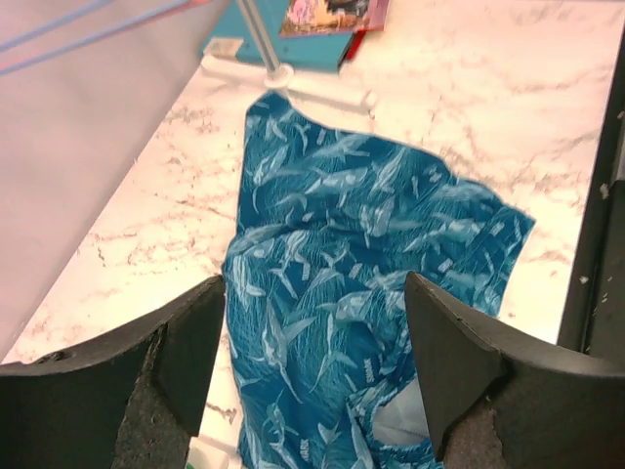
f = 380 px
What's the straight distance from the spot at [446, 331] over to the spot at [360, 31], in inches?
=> 27
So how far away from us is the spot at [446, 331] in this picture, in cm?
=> 10
